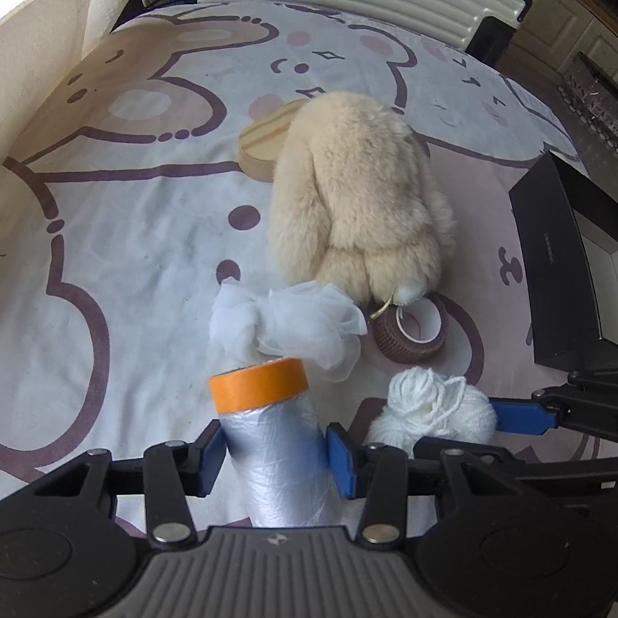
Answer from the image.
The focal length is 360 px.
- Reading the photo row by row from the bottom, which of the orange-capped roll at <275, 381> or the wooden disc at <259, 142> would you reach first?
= the orange-capped roll
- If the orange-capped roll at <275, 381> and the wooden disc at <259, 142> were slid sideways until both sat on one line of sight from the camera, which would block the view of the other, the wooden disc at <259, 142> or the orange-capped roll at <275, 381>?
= the orange-capped roll
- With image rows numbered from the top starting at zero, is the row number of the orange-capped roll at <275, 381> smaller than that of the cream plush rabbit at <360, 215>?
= no
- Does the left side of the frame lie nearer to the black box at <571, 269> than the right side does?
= no
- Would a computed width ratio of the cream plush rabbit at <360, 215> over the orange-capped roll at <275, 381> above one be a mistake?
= no
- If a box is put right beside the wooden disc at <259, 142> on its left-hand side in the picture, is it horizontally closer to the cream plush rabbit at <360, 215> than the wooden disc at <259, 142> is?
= no
